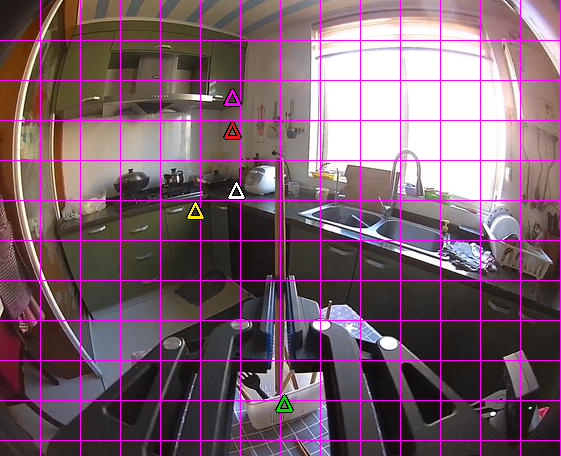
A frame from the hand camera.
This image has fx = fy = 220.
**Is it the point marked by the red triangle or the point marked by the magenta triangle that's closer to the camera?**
the point marked by the magenta triangle

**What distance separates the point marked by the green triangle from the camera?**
0.23 meters

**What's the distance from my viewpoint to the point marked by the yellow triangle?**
1.66 meters

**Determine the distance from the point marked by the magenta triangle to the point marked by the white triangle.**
0.93 meters

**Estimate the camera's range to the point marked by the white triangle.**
1.78 meters

